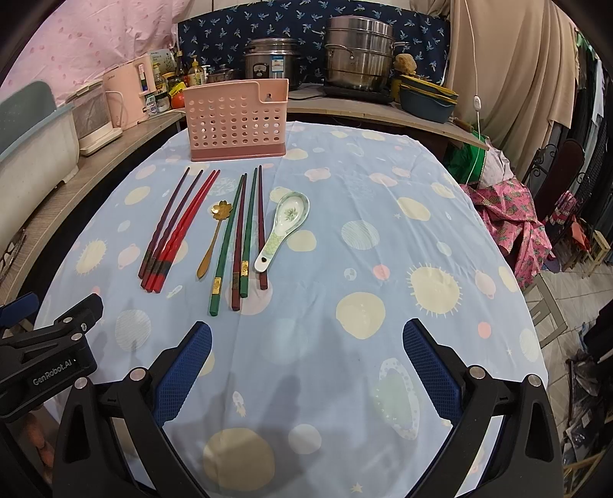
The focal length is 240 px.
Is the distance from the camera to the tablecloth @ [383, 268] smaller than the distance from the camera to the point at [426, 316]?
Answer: no
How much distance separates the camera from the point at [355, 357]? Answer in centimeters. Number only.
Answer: 18.4
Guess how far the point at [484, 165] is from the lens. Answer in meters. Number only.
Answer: 0.727
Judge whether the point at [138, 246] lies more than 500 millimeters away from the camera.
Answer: no
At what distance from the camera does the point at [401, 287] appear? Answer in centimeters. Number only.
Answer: 23.1
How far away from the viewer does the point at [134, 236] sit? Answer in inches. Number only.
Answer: 10.3
